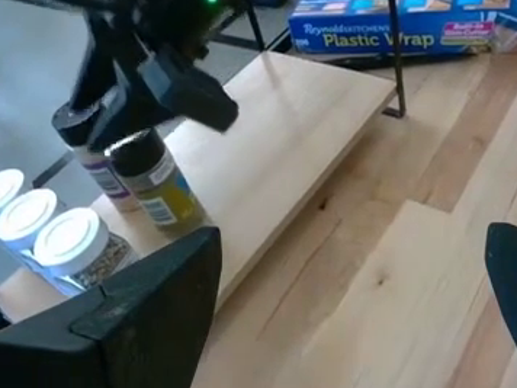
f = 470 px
Side offset from my fingertips to the black-lidded spice jar at (145, 167)? Answer: left: 0.132 m
Side offset from my fingertips to the white-lidded jar at (80, 253)? Answer: left: 0.149 m
How far ahead, along the approach direction, is the white-lidded jar at (80, 253) from the gripper fingers? Answer: ~0.154 m
Vertical offset of the white-lidded jar at (80, 253) w.r.t. gripper axis, tool frame. Answer: down: 0.094 m
